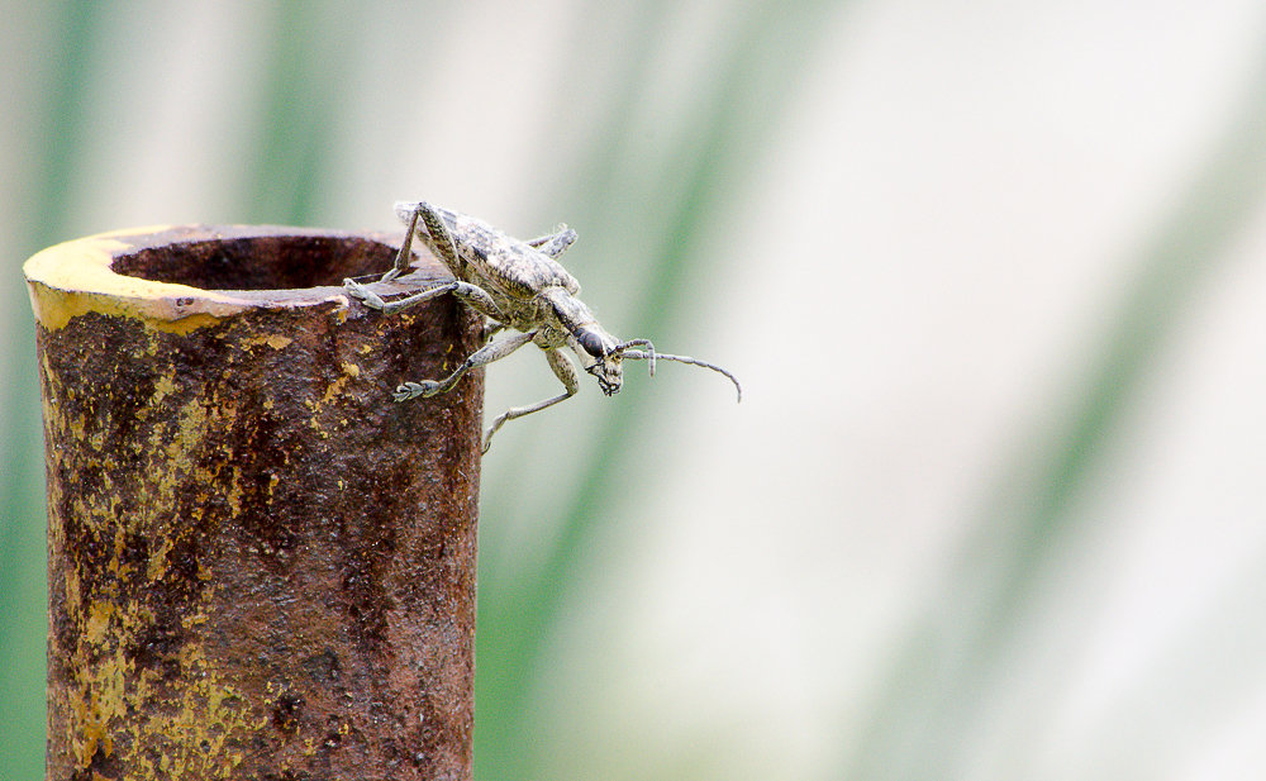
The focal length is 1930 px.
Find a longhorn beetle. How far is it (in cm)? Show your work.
Location: (514, 304)
Opposite edges: (400, 247), (742, 399)
Span in the image = √((742 - 400)² + (399 - 247)²) = 374 px
True span ≈ 2.4 cm
Distance = focal length · true span / span in the image = 1930 · 2.4 / 374 = 12.4 cm
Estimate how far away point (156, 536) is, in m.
0.107
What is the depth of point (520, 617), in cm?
16.6
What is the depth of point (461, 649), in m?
0.117
